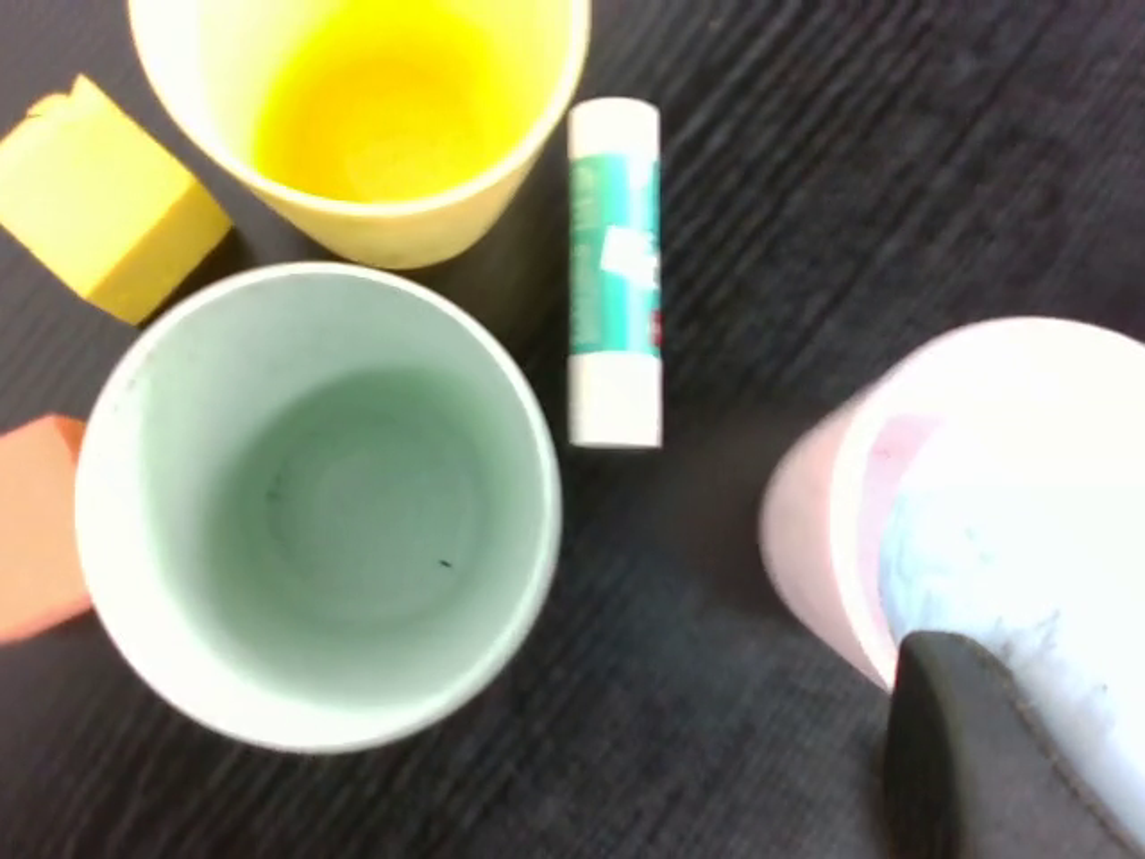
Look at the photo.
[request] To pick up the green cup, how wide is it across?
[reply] Maybe 7.2 centimeters.
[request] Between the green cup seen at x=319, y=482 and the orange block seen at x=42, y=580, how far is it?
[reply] I'd say 5.8 centimeters.
